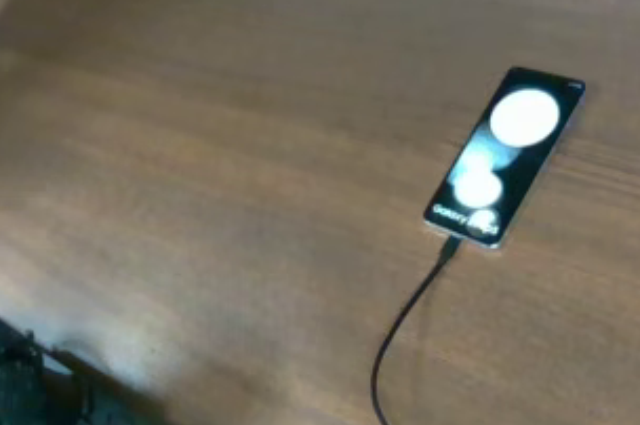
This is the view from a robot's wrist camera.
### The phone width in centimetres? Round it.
~7 cm

